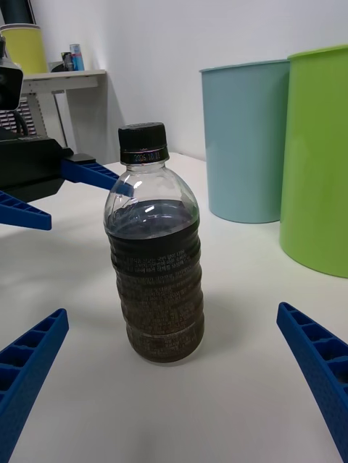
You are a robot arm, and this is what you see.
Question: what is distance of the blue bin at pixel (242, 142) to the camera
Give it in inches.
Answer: 15.3 inches

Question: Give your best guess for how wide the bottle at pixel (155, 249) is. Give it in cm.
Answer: 6.3 centimetres

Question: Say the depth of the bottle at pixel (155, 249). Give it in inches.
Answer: 7.2 inches

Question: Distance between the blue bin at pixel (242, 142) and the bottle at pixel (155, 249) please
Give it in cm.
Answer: 27.0 centimetres

